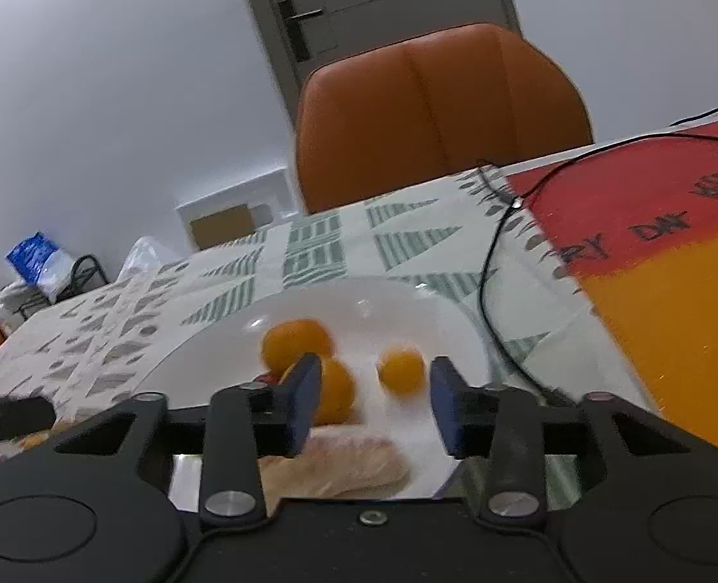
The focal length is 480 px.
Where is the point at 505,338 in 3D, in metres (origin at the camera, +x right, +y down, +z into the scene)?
(0.082, 0.027, 0.261)

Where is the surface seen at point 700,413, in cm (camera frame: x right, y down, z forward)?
(15.6, 6.0, 17.6)

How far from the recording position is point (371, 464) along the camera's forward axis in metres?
0.200

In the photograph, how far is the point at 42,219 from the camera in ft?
5.803

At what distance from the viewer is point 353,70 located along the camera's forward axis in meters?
0.729

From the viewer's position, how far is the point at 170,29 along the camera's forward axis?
1446mm

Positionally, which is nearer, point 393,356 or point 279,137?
point 393,356

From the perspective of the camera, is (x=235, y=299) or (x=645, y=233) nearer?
(x=645, y=233)

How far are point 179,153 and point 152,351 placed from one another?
1494mm

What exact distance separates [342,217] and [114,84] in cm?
153.1

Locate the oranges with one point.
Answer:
(296, 341)

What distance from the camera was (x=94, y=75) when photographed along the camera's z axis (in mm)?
1504

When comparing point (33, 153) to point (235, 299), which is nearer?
point (235, 299)

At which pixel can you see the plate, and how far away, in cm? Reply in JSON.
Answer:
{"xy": [205, 347], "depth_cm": 29.9}

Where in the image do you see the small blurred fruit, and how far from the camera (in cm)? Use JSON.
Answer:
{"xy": [401, 372], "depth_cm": 23.7}

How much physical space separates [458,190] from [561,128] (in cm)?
33.6

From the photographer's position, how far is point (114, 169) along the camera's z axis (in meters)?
1.687

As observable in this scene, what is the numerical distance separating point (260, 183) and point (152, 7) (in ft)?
2.598

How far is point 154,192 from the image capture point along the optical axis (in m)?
1.738

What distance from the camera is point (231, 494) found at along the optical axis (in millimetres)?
61
